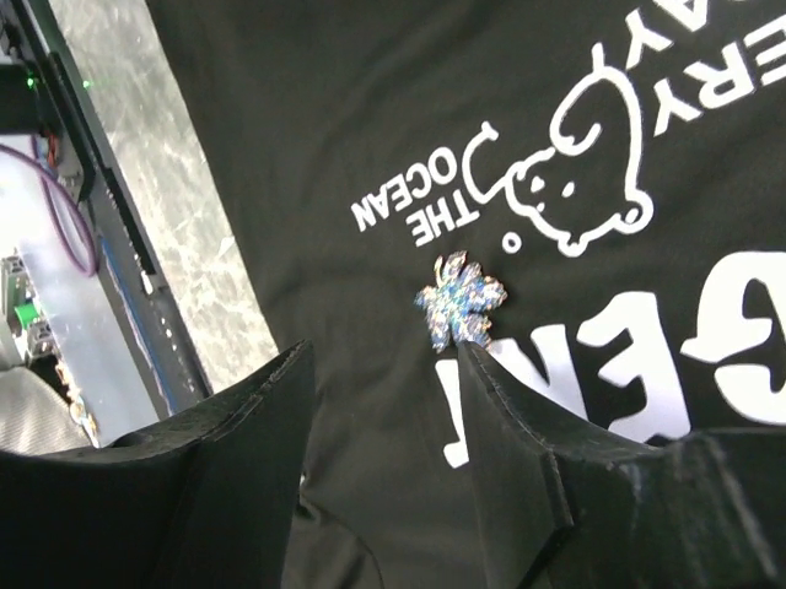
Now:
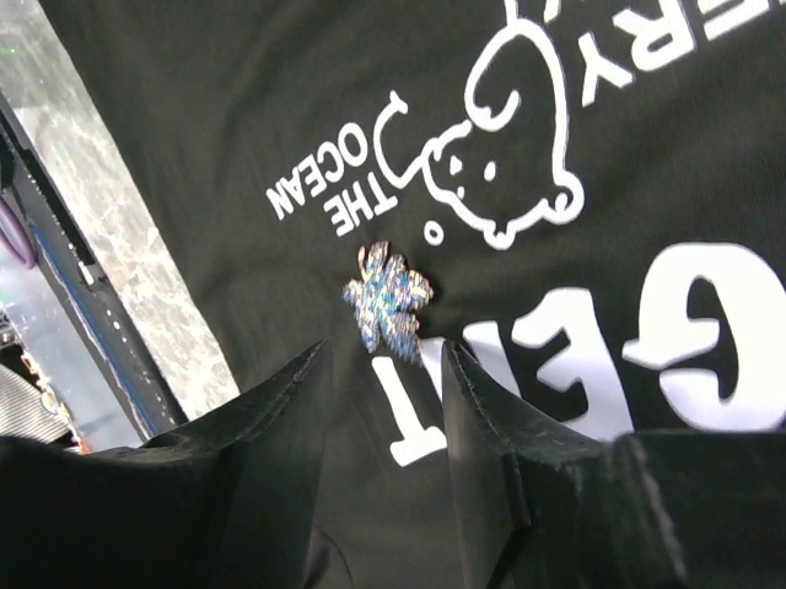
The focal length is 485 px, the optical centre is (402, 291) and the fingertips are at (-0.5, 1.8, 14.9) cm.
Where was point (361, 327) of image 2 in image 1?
[432, 329]
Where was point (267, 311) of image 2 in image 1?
[334, 316]
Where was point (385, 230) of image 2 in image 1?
[464, 240]
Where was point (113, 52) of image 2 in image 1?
[221, 82]
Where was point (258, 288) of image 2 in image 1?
[329, 295]
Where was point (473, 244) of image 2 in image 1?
[547, 253]
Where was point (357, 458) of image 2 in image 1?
[408, 460]
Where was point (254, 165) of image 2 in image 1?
[344, 182]
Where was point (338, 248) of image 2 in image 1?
[416, 257]
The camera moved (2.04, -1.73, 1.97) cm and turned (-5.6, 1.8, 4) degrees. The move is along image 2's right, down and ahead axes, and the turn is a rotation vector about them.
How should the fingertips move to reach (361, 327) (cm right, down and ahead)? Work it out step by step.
In image 1: (432, 329)
Lens distortion: small
Corrected for the turn = (432, 329) rotated by (5.6, -1.8, -4) degrees = (418, 280)
Parallax in x = 418 - 361 = 57 px
Pixels from centre = 418 - 402 = 16 px
Depth = (focal length * move right - pixels from centre * move ahead) / parallax = (485 * 2.04 - 16 * 1.97) / 57 = (989.4 - 31.52) / 57 = 957.88 / 57 = 16.8 cm
Right of the camera = (x - centre x) * depth / focal length = (361 - 402) * 16.8 / 485 = -1.4 cm
Down from the camera = (y - centre y) * depth / focal length = (327 - 291) * 16.8 / 485 = 1.2 cm
From the fingertips = (right, down, depth) - fingertips = (-1.4, 1.2, 16.8) - (-0.5, 1.8, 14.9) = (-0.9, -0.6, 1.9) cm
If I closed now, would that point be between the fingertips? no
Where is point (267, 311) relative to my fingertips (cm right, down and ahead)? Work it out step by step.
In image 1: (334, 316)
Lens distortion: small
Corrected for the turn = (334, 316) rotated by (5.6, -1.8, -4) degrees = (319, 274)
Parallax in x = 319 - 267 = 52 px
Pixels from centre = 319 - 402 = -83 px
Depth = (focal length * move right - pixels from centre * move ahead) / parallax = (485 * 2.04 - (-83) * 1.97) / 52 = (989.4 - (-163.51)) / 52 = 1152.91 / 52 = 22.2 cm
Right of the camera = (x - centre x) * depth / focal length = (267 - 402) * 22.2 / 485 = -6.2 cm
Down from the camera = (y - centre y) * depth / focal length = (311 - 291) * 22.2 / 485 = 0.9 cm
From the fingertips = (right, down, depth) - fingertips = (-6.2, 0.9, 22.2) - (-0.5, 1.8, 14.9) = (-5.7, -0.9, 7.3) cm
If I closed now, would that point be between the fingertips? no
